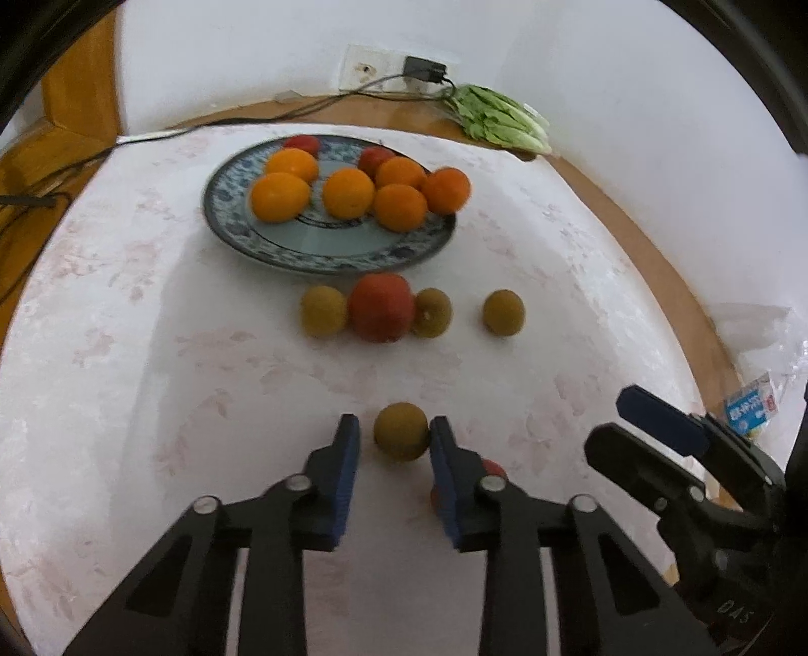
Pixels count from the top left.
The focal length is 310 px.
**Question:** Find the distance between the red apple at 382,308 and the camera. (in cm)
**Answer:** Around 13.5 cm

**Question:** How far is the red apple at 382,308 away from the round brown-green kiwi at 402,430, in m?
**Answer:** Around 0.054 m

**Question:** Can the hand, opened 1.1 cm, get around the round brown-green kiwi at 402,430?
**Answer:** No

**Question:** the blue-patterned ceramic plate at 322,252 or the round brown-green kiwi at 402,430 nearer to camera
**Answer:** The round brown-green kiwi

